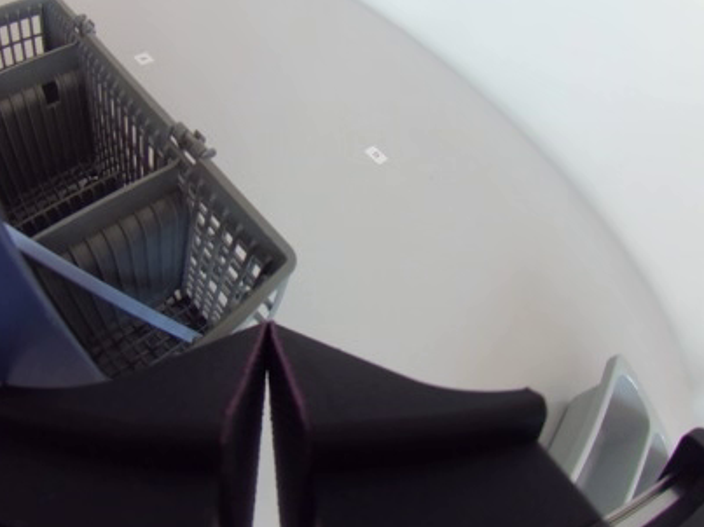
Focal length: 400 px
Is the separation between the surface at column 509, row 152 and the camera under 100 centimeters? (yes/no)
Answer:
Yes.
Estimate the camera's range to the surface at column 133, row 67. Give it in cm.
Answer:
Depth: 28.6 centimeters.
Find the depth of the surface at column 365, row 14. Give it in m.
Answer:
0.505 meters or so.
